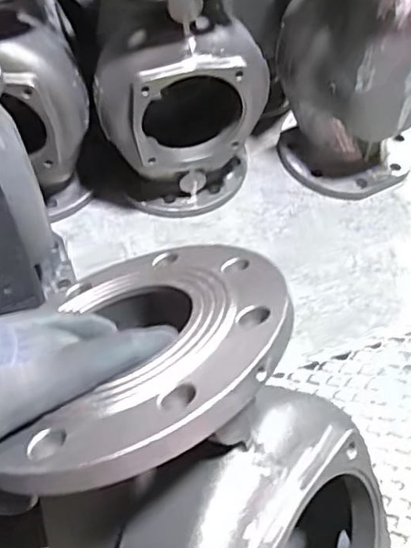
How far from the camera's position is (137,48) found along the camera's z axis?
681 millimetres

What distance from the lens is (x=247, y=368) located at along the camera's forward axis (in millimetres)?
304

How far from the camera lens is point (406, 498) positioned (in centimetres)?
66.4

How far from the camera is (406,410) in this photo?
704mm

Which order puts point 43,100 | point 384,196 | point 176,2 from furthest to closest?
point 384,196 → point 43,100 → point 176,2

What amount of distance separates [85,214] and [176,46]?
0.319 m

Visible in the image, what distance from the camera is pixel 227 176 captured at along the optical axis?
906 mm

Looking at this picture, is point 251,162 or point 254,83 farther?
point 251,162

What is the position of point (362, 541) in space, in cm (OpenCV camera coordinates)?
(11.6, 19.7, 44.5)

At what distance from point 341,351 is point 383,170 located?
1.052 ft

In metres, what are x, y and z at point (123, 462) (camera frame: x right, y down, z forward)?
(-0.038, 0.088, 0.285)

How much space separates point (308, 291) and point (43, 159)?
0.394 metres

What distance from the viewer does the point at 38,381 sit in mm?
318

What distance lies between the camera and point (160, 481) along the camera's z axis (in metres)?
0.367

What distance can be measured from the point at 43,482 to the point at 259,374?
11.7 centimetres

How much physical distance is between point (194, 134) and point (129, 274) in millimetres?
426

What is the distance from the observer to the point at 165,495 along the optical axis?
360mm

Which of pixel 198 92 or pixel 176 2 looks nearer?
pixel 176 2

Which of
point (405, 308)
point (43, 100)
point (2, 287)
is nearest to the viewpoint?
point (2, 287)

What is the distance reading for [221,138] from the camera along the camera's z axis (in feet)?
2.587

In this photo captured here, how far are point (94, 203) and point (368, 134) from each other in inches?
16.27

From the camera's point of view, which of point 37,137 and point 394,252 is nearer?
point 37,137

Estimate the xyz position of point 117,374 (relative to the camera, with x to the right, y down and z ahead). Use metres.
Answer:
(-0.047, 0.054, 0.330)
